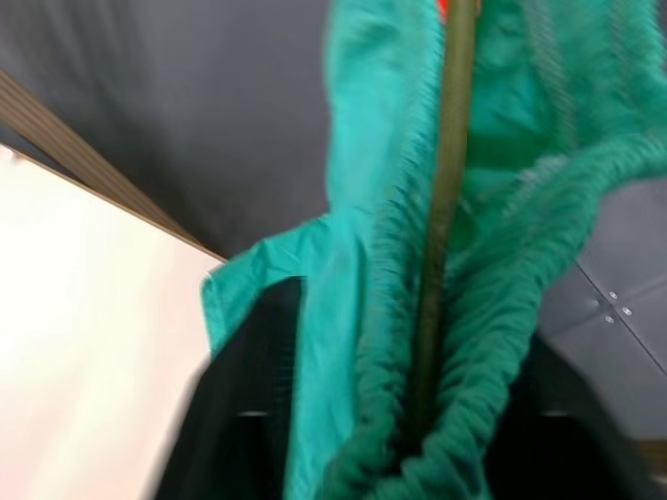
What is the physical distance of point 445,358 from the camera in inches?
2.47

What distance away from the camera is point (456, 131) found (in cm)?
7.2

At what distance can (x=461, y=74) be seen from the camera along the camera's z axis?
7.5 cm

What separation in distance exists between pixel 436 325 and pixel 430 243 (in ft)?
0.04

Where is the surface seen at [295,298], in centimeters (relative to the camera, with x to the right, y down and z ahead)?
(-0.6, 0.8, 7.4)

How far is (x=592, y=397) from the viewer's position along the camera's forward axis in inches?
2.31

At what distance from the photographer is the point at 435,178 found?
0.07 metres

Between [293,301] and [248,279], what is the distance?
75mm

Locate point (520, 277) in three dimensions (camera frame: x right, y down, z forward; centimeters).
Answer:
(2.8, 0.4, 6.1)

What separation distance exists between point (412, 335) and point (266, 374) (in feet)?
0.08

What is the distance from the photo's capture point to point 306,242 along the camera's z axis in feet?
0.47

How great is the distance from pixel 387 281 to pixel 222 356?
3.1cm

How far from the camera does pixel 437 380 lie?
0.06 m

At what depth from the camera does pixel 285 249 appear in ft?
0.49

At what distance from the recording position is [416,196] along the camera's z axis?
0.07m

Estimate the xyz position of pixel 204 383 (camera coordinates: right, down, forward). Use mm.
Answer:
(-21, 22, 68)

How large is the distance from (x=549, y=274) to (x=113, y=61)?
66.0 centimetres
